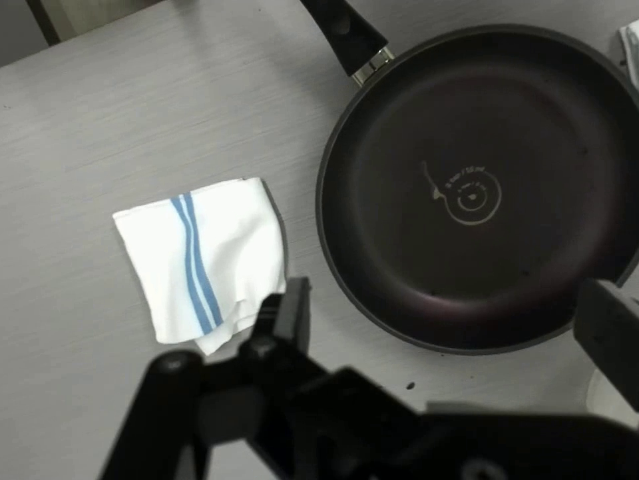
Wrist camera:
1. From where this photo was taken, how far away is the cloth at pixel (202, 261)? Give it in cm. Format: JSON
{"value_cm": 48.5}
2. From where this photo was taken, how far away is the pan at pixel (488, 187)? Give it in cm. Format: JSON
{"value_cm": 46.5}
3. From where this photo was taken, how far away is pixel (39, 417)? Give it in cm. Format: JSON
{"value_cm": 64.1}
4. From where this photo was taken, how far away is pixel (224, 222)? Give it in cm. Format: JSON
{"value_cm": 47.8}
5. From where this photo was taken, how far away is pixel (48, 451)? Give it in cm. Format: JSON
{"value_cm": 66.2}
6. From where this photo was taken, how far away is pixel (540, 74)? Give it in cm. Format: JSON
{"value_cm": 41.7}
